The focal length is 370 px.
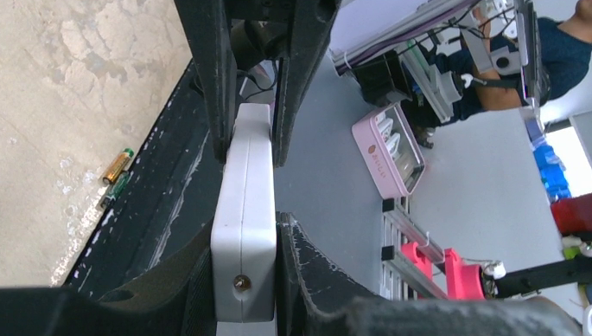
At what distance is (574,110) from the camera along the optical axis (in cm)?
291.4

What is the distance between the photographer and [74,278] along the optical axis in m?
0.306

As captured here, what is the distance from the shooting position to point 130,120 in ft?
1.290

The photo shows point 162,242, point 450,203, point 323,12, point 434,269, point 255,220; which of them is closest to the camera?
point 255,220

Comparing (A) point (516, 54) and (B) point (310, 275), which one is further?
(A) point (516, 54)

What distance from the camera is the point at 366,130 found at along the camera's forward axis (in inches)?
31.58

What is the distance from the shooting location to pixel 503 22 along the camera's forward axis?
78.3 centimetres

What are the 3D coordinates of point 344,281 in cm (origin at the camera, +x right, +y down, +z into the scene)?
(1.0, 2.5, 8.2)

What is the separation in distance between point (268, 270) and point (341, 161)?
25.25 inches

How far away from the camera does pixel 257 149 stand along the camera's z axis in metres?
0.165

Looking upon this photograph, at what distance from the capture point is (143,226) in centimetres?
36.7

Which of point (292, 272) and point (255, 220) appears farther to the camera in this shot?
point (255, 220)

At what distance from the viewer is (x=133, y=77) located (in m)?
0.412

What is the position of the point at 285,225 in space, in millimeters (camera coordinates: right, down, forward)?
(-4, 19, 124)

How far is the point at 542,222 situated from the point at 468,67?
50.72 inches

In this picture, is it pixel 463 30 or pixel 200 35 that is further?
pixel 463 30

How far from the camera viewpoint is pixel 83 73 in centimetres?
36.3

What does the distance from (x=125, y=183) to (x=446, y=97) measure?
1327 mm

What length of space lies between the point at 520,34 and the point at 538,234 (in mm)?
2021

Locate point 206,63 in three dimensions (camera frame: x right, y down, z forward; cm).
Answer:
(-3.7, -4.3, 14.9)

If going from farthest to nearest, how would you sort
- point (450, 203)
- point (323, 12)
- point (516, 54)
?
point (450, 203)
point (516, 54)
point (323, 12)

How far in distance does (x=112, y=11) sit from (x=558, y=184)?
2988mm

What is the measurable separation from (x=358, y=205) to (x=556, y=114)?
117.53 inches
